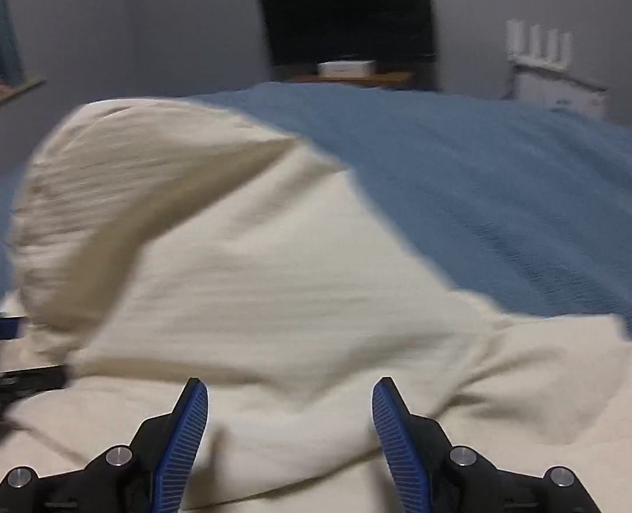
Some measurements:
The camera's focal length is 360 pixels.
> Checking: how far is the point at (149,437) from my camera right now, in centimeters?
7.6 centimeters
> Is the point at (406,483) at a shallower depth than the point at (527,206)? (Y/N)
Y
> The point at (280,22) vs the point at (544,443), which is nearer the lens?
the point at (544,443)
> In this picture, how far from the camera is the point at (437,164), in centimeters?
38.5 centimeters
